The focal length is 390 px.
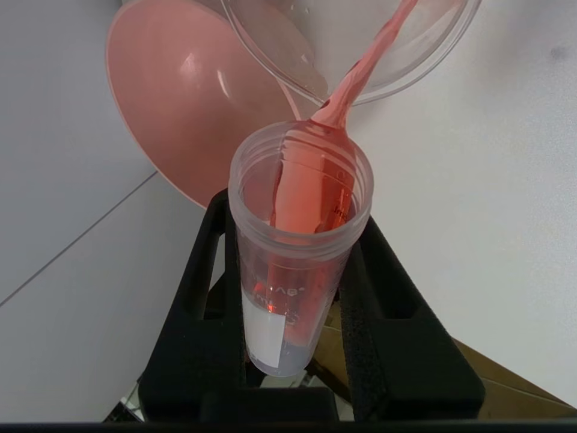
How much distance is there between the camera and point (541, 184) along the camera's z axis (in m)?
0.230

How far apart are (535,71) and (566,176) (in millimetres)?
63

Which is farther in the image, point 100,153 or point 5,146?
point 100,153

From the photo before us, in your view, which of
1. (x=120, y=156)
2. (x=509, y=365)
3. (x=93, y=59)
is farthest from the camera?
(x=120, y=156)

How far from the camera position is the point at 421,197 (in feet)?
0.916

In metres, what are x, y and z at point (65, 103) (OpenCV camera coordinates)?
(-0.179, -0.091, 0.295)

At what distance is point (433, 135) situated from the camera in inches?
9.57

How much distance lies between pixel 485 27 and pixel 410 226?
0.148m

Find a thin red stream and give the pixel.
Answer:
(362,66)

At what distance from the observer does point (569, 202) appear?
22.9 cm

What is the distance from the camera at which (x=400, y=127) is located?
0.252 m

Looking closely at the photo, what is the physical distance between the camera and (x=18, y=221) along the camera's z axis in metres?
0.307

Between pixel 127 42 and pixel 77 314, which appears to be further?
pixel 77 314

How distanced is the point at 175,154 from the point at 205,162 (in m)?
0.024

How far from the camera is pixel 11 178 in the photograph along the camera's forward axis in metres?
0.282

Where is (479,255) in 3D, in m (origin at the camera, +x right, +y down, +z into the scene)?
(0.135, 0.028, 0.288)

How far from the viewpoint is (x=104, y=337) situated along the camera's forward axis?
1.666 feet

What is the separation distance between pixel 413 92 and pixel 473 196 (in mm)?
79
